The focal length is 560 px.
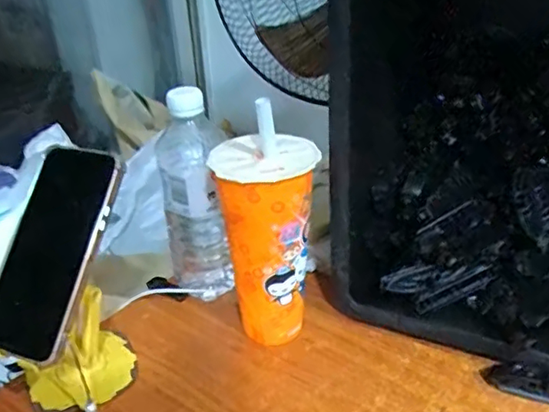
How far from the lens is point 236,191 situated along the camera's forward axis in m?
0.43

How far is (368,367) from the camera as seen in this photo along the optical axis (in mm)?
483

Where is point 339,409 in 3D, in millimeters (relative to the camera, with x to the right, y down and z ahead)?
(52, 161, 443)

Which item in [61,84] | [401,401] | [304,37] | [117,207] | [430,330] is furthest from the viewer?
[61,84]

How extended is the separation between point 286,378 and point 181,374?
9.1 cm

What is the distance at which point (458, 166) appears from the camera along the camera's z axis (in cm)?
53.7

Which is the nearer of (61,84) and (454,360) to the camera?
(454,360)

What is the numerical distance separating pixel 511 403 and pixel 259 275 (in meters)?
0.22

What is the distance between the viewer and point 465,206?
1.625 feet

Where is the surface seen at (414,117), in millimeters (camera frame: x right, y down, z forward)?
(141, -90, 564)

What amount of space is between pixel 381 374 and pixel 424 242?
0.386ft

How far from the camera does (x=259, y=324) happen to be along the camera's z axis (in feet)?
1.62

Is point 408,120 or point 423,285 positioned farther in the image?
point 408,120

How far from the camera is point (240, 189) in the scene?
42.7 cm

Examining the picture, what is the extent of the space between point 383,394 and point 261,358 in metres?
0.11

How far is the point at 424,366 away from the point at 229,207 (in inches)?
8.59

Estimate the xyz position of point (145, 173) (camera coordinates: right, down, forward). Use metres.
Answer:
(-0.267, -0.067, 1.143)

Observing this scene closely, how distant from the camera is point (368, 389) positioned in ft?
1.51

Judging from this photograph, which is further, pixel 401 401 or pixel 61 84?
pixel 61 84

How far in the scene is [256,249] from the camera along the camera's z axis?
452 mm

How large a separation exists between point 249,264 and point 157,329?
135mm

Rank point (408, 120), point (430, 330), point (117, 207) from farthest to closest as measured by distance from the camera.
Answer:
1. point (117, 207)
2. point (408, 120)
3. point (430, 330)

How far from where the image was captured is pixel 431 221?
1.591 ft
